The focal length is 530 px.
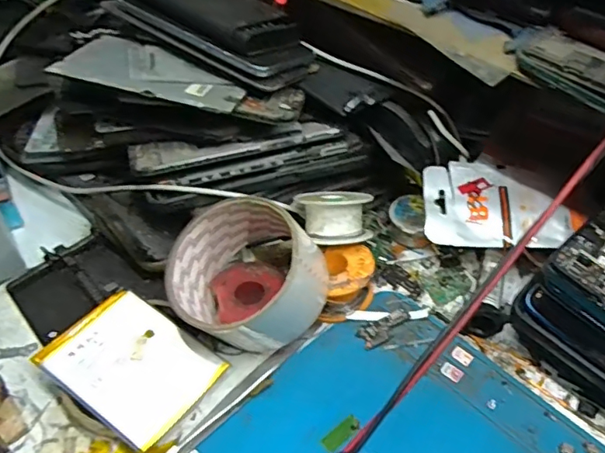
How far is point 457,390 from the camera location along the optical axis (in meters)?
0.306

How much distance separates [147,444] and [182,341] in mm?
59

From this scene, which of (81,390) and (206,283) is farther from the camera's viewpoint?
(206,283)

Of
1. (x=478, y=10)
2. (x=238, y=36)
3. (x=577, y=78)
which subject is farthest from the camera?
(x=238, y=36)

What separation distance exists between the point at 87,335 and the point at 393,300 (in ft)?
0.618

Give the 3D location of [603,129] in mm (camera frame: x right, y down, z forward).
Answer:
(234, -76, 384)

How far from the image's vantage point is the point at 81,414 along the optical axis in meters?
0.311

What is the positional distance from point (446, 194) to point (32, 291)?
0.949ft

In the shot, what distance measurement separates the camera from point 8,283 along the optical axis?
0.388 meters

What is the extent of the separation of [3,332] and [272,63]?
250 millimetres

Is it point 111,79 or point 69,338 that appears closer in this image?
point 69,338

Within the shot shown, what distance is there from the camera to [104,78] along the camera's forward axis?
386mm

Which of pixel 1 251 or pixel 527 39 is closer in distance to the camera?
pixel 527 39

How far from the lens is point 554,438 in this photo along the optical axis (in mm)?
281

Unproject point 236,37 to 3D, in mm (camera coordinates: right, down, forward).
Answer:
(-42, -128, 377)

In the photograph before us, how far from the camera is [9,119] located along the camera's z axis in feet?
1.547

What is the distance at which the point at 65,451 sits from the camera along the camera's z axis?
11.93 inches

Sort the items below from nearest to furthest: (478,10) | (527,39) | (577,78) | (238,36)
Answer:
(577,78) → (527,39) → (478,10) → (238,36)

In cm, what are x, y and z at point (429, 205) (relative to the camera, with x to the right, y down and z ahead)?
(9.2, -1.5, 36.8)

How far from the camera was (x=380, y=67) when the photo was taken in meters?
0.412

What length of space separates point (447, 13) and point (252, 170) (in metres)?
0.171

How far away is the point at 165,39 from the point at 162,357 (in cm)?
23.3

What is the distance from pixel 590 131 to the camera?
38.7cm
